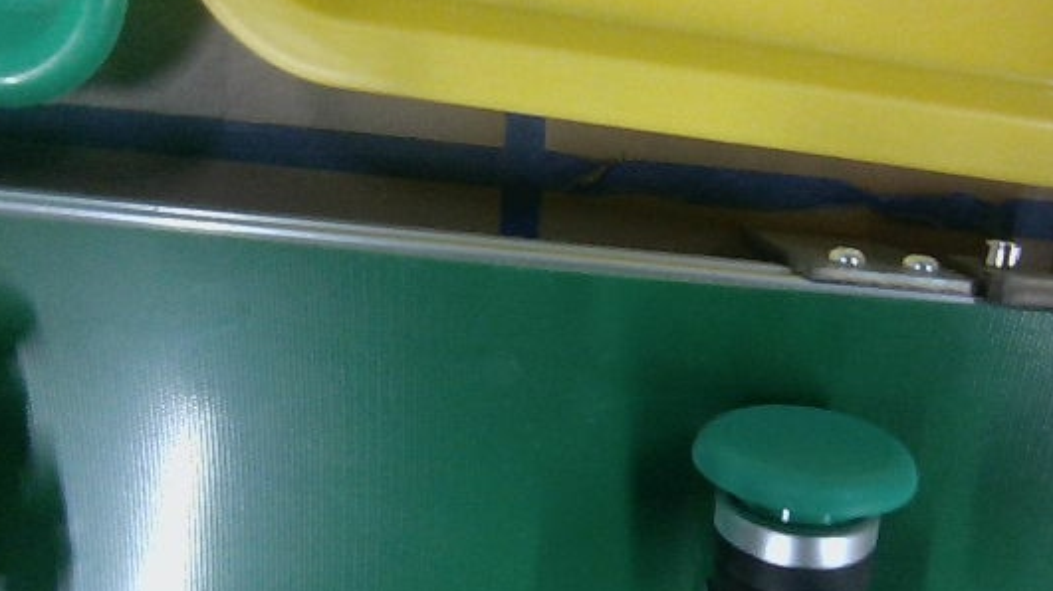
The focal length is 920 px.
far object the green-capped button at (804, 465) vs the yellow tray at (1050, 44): yellow tray
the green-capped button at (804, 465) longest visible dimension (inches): 1.6
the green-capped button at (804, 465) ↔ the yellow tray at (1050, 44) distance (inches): 5.3
